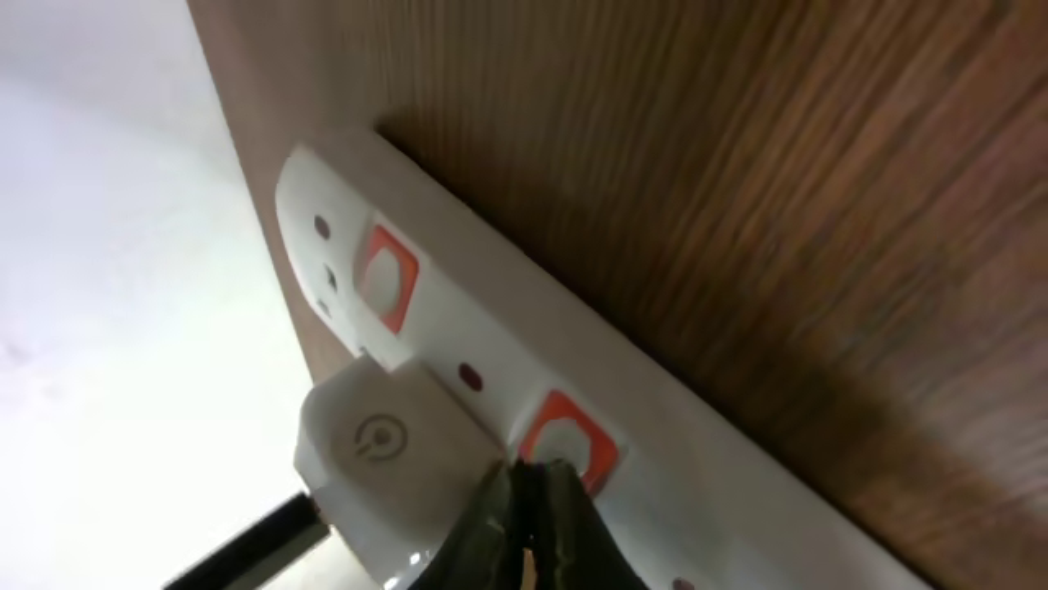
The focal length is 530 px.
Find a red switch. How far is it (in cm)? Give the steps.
Location: (565, 435)
Edges: (535, 421), (613, 466)
Span in the image = sqrt((613 - 535)**2 + (466 - 421)**2) = 90 px
True span ~ 1.6 cm
Distance = focal length * true span / span in the image = 530 * 1.6 / 90 = 9.4 cm
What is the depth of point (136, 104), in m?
0.20
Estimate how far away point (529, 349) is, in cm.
9.7
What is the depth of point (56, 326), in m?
0.23
